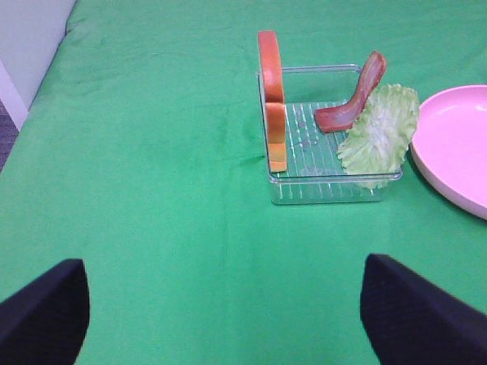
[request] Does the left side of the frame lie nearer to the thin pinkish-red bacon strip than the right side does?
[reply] no
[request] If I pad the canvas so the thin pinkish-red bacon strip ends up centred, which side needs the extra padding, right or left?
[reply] right
